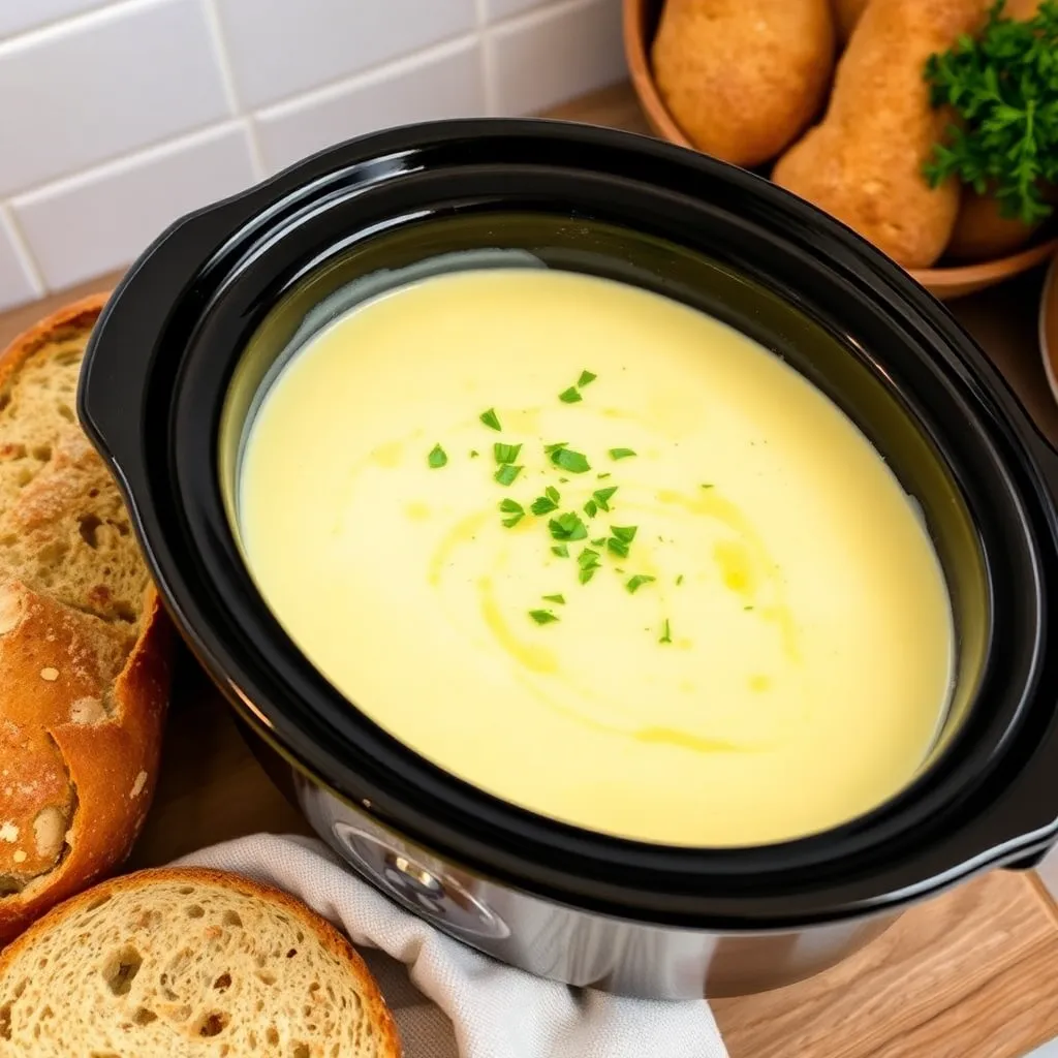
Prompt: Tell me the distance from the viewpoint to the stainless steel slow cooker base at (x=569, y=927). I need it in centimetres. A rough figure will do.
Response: about 59 centimetres

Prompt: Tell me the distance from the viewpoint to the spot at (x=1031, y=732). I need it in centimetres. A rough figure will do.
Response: about 61 centimetres

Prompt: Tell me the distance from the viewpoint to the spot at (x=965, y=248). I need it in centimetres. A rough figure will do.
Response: about 82 centimetres

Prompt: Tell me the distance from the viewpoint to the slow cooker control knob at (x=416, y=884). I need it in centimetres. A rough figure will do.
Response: about 63 centimetres

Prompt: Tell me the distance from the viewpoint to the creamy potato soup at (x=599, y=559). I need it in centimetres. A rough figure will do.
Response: about 69 centimetres

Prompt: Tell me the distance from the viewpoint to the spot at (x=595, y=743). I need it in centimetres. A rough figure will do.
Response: about 65 centimetres

